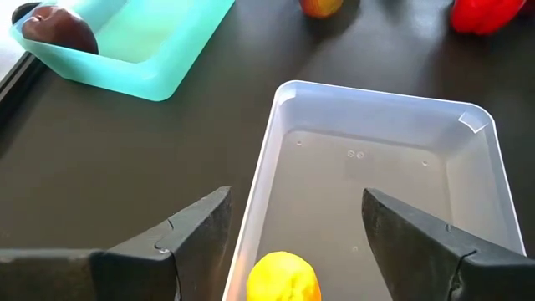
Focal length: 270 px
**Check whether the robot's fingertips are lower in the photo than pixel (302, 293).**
No.

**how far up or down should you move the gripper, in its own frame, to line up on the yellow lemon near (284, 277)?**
8.7 centimeters down.

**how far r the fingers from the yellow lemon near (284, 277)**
9.9 centimeters.

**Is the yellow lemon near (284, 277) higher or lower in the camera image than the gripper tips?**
Lower.

